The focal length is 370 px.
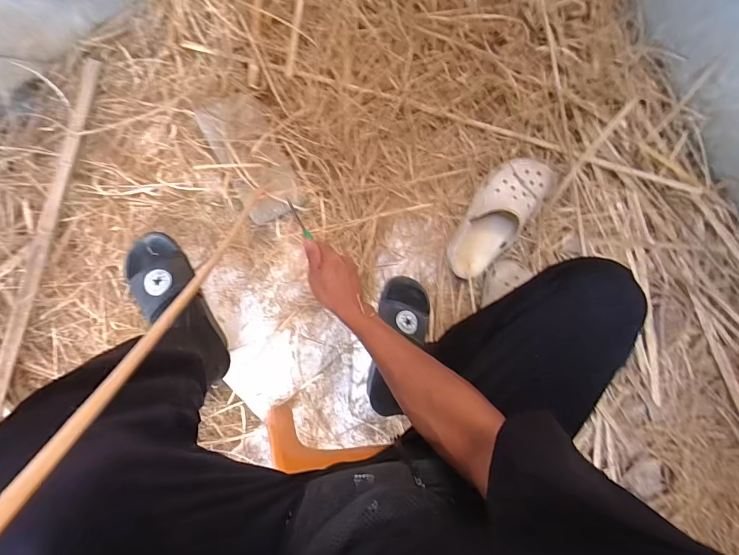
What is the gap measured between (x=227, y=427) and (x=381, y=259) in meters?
0.440

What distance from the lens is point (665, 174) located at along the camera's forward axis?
2.705 ft

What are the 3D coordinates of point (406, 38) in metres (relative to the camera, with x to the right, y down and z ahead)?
(0.068, -0.439, 0.685)

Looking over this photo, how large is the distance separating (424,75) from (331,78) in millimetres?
177

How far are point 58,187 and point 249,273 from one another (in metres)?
0.329

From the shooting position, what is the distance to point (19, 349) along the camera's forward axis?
2.076 ft

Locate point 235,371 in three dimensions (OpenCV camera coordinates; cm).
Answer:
(-25.3, 17.7, 70.7)

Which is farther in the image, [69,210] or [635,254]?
[635,254]

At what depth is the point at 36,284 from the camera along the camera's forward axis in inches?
24.68

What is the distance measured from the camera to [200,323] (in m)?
0.654

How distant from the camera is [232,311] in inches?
27.80

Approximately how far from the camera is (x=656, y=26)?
755mm

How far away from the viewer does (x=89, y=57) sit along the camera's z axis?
0.613 meters

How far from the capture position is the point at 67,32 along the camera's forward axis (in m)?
0.573

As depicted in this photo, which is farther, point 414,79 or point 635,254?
point 635,254

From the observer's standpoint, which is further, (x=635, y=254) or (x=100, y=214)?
(x=635, y=254)

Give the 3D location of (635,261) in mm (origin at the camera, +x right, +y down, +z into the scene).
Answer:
(586, -36, 821)

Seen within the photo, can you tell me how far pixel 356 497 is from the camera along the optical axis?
356mm

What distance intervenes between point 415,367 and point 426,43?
0.618 m

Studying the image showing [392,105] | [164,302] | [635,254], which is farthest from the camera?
[635,254]

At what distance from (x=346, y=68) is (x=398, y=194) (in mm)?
253

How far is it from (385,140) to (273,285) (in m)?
0.351

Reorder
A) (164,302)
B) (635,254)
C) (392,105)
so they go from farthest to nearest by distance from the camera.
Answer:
(635,254)
(392,105)
(164,302)
